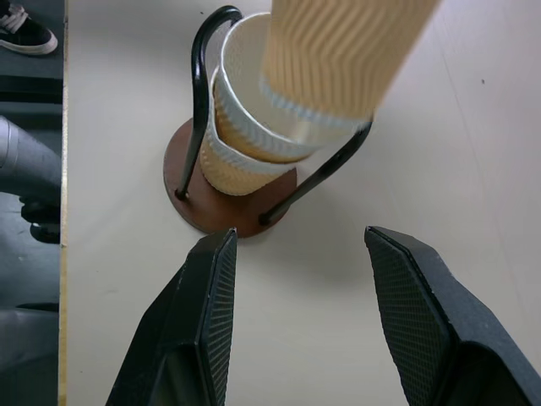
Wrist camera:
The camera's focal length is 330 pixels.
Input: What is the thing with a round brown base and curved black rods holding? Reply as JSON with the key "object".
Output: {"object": "paper cups"}
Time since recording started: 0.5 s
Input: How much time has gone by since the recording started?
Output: The recording started 0.5 s ago.
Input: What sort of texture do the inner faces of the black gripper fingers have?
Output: Fine ridged grid texture
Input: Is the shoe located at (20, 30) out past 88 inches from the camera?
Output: no
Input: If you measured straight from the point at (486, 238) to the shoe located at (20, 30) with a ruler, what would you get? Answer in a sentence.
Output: The point at (486, 238) and the shoe located at (20, 30) sit about 49.5 inches from each other.
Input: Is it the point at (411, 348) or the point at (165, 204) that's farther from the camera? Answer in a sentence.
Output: Given the point at (411, 348) and the point at (165, 204), the farther one from the lens is the point at (165, 204).
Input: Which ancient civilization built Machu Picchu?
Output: The Inca
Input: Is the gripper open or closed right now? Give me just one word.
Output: Open
